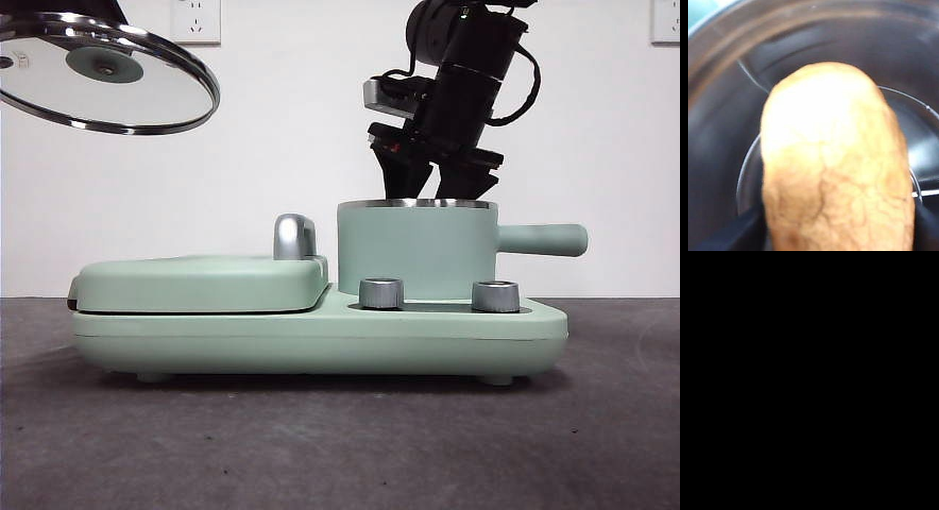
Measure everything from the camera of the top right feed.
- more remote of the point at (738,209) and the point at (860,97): The point at (738,209)
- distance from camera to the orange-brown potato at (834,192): 94 millimeters
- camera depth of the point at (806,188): 96 millimeters
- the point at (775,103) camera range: 104 millimeters
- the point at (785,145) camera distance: 99 millimeters
